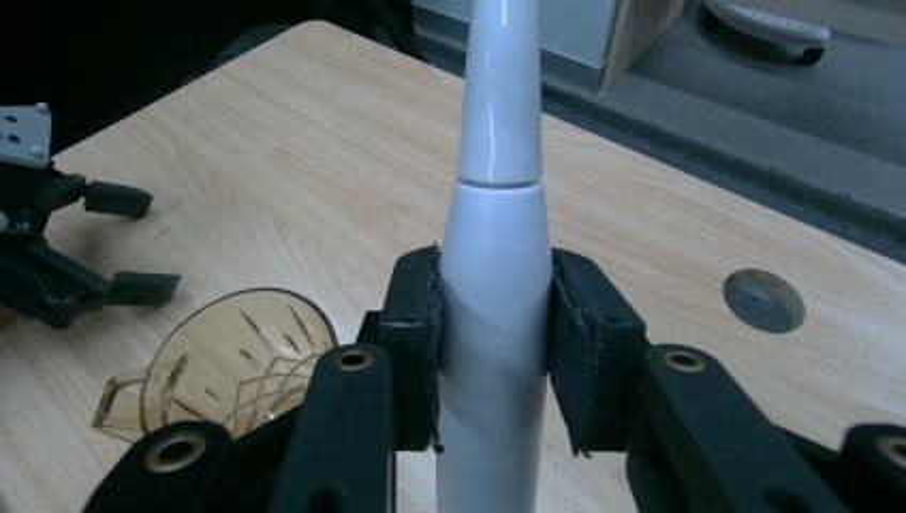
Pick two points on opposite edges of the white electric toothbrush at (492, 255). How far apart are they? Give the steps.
True size: about 2.2 cm
Edges: (441, 255), (552, 257)
Size in pixels = sqrt((552 - 441)^2 + (257 - 255)^2) = 111 px
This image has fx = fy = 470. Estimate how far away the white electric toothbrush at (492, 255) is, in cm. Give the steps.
Depth = focal length * true size / size in pixels = 470 * 2.2 / 111 = 9.3 cm
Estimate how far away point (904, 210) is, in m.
1.065
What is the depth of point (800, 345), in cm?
28.3
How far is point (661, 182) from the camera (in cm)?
36.9
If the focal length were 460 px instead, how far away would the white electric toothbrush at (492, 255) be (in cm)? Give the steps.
Depth = focal length * true size / size in pixels = 460 * 2.2 / 111 = 9.1 cm
